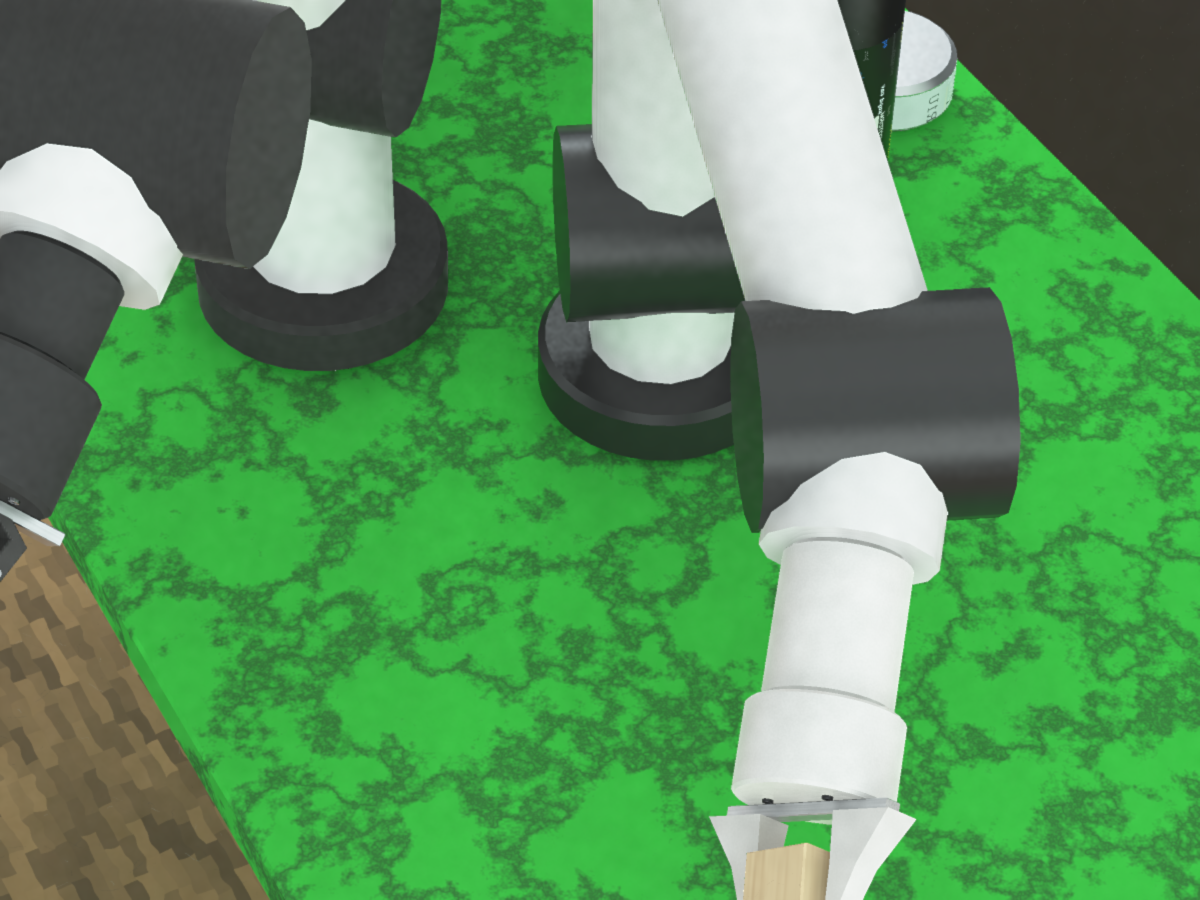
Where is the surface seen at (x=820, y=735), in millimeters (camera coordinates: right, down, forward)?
(92, 120, 1258)

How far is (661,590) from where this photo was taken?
1.573m

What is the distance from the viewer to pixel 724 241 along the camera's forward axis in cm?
155.1

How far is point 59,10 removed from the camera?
47.96 inches

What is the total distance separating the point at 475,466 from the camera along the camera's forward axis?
1633 mm

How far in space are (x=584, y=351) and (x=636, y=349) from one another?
1.65 inches

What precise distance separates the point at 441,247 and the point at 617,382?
14.7cm

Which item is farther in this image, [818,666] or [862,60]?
[862,60]

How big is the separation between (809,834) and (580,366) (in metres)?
0.312

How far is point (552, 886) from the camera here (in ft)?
4.723

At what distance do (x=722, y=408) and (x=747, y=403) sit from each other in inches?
11.28

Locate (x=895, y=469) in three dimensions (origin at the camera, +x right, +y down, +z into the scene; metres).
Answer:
(0.128, 0.008, 1.296)

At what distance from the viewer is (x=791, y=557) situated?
51.42 inches

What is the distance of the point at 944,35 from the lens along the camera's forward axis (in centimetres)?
184.7

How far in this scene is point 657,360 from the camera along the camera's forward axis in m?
1.619

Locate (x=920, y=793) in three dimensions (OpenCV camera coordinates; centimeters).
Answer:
(15.8, 17.0, 148.2)

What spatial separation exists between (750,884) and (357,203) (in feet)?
1.716

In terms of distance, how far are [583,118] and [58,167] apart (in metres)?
0.673

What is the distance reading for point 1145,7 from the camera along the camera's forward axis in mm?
2142

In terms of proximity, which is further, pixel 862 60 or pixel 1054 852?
pixel 862 60

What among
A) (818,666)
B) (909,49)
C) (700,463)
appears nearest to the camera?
(818,666)

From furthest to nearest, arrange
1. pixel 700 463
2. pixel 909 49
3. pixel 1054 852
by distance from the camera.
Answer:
pixel 909 49
pixel 700 463
pixel 1054 852
